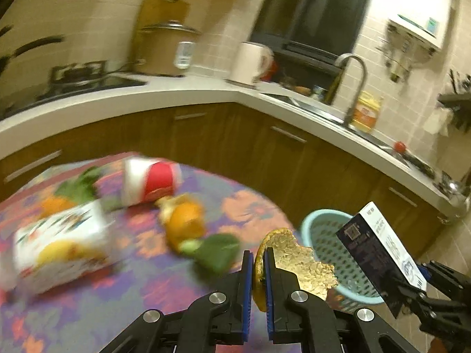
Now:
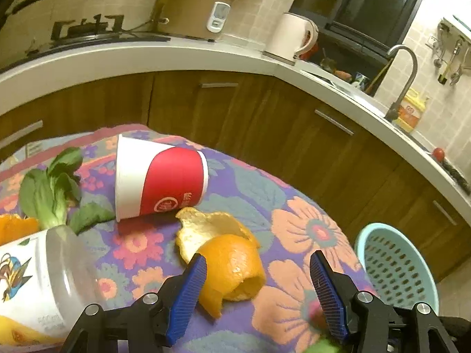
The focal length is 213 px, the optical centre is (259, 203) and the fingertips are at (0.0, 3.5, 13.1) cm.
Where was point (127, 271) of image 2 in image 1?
[133, 233]
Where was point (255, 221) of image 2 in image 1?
[210, 204]
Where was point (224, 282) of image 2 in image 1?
[180, 228]
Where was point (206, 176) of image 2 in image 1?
[178, 177]
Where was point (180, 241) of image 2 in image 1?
[163, 212]
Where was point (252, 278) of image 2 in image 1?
[195, 221]
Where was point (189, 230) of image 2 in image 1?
[168, 207]
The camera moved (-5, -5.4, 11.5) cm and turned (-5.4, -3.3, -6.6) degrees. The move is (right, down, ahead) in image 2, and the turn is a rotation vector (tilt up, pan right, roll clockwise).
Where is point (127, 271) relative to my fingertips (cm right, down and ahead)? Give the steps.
Match in image 1: (133, 233)
Lens distortion: too large to triangulate
Estimated depth ≈ 13.2 cm
Right of the camera ≈ -10.0 cm
Down from the camera ≈ 5.1 cm
Offset = (right, down, depth) − fingertips = (-10.0, 5.1, 13.2) − (0.0, 3.5, 13.1) = (-10.0, 1.6, 0.1) cm
Would the fingertips close on that exact spot? no
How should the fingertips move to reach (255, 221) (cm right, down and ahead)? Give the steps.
Match in image 1: (210, 204)
Lens distortion: small
Without the rotation = (210, 204) rotated by (5.4, 3.3, 6.6) degrees = (224, 179)
Parallax in y = 179 − 221 = -42 px
Pixels from centre = 179 − 203 = -24 px
Depth = (focal length × move down − pixels from centre × move ahead) ÷ parallax = (213 × (-5.4) − (-24) × 11.5) ÷ (-42) = (-1150.2 − (-276)) ÷ (-42) = -874.2 ÷ (-42) = 20.8 cm
Right of the camera = (x − centre x) × depth ÷ focal length = (255 − 259) × 20.8 ÷ 213 = -0.4 cm
Down from the camera = (y − centre y) × depth ÷ focal length = (221 − 203) × 20.8 ÷ 213 = 1.8 cm
Offset = (right, down, depth) − fingertips = (-0.4, 1.8, 20.8) − (0.0, 3.5, 13.1) = (-0.4, -1.7, 7.7) cm
Would the fingertips close on that exact spot? no
